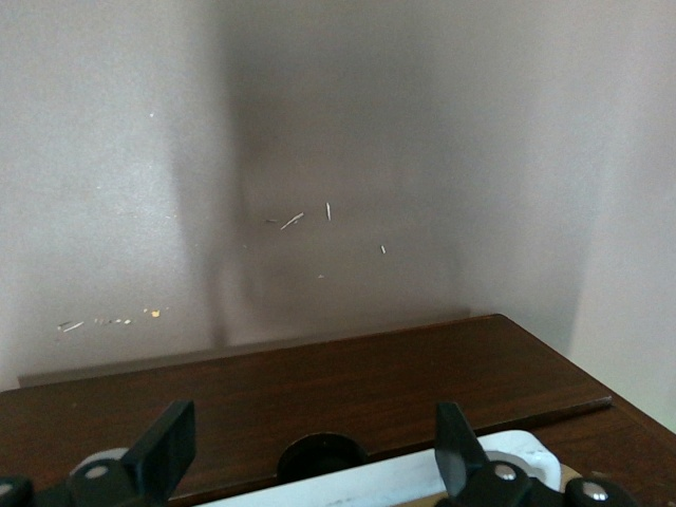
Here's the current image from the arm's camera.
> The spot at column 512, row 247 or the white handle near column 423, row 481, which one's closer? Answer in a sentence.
Of the white handle near column 423, row 481 and the spot at column 512, row 247, the shallower in depth is the white handle near column 423, row 481.
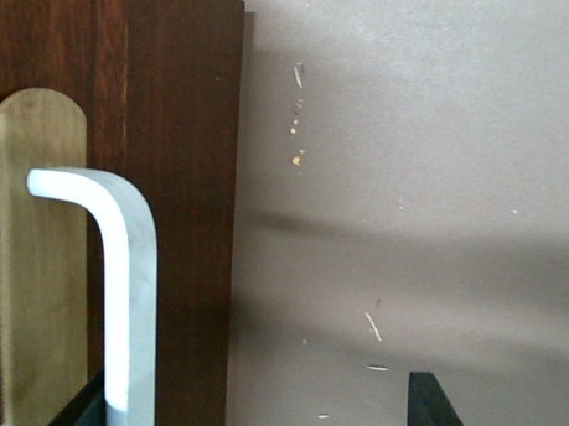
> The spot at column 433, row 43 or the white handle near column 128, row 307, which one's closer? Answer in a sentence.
Of the white handle near column 128, row 307 and the spot at column 433, row 43, the shallower in depth is the white handle near column 128, row 307.
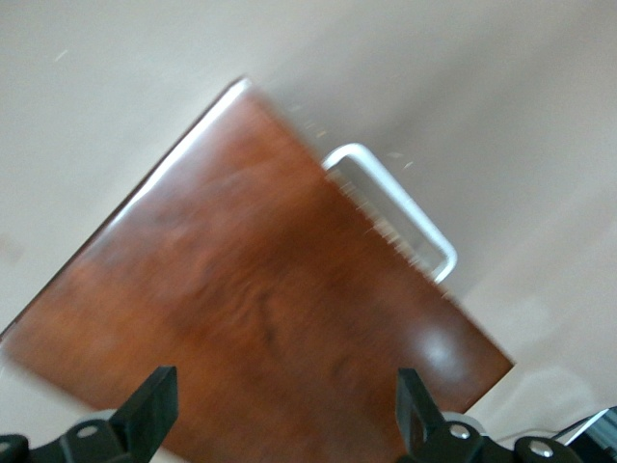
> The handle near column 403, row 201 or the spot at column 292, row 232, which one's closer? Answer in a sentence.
Of the spot at column 292, row 232 and the handle near column 403, row 201, the shallower in depth is the spot at column 292, row 232.
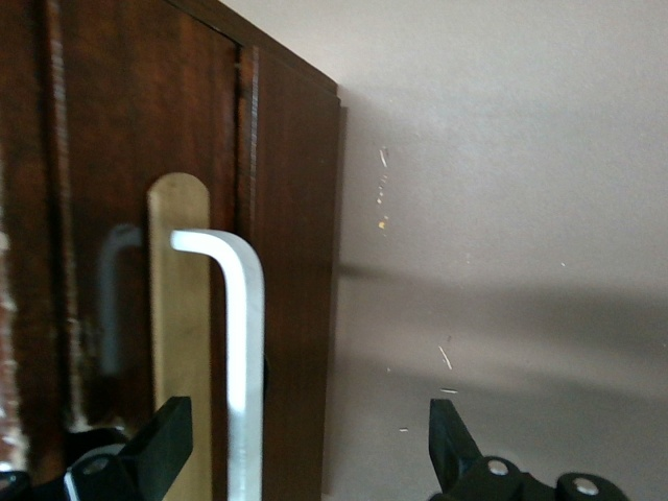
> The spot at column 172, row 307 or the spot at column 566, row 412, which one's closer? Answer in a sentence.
Of the spot at column 566, row 412 and the spot at column 172, row 307, the shallower in depth is the spot at column 172, row 307.
